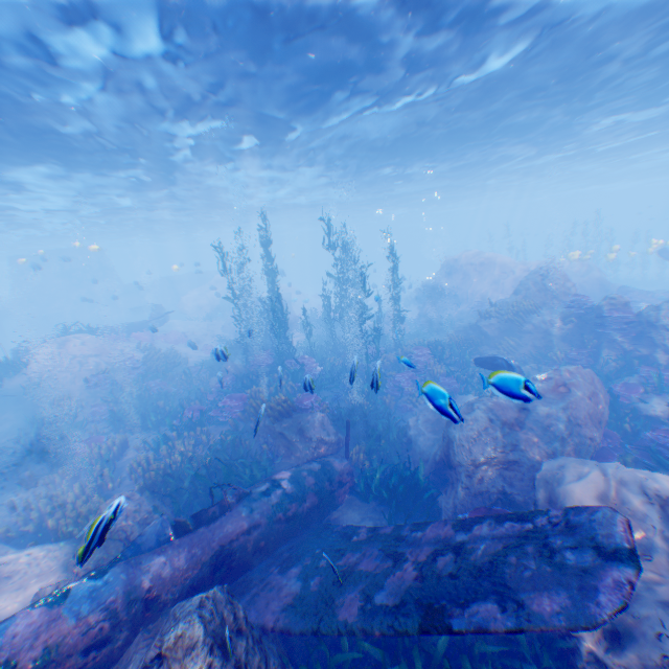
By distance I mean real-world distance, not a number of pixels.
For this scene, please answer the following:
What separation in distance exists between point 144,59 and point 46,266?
3918 cm

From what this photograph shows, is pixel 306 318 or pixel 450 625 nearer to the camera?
pixel 450 625

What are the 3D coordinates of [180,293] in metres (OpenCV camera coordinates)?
(-19.94, -5.34, 43.25)

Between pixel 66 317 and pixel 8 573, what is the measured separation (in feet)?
125

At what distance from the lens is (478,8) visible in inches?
381

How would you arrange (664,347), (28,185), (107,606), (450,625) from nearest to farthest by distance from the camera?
(450,625)
(107,606)
(664,347)
(28,185)

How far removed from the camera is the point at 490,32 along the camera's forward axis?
10.9 meters

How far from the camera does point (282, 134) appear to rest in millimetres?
17172

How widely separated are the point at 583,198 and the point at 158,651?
87.0 metres

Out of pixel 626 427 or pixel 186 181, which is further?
pixel 186 181

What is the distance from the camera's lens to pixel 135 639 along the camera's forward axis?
5.02 metres

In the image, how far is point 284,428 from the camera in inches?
434

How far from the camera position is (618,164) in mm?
35844

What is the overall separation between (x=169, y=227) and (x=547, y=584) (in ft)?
160

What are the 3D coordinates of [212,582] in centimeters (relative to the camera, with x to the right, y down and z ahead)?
(-216, 440, 593)

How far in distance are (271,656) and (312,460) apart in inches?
174

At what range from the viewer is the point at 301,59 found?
1108cm

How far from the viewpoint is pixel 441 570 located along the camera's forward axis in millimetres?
4781

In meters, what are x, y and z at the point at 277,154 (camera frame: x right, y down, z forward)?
(-3.42, -10.82, 20.08)

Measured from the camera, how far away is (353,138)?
18.9 meters

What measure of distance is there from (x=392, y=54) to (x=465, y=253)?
17934 millimetres

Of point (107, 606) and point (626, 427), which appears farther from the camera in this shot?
point (626, 427)

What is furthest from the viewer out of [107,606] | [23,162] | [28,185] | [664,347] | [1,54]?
[28,185]
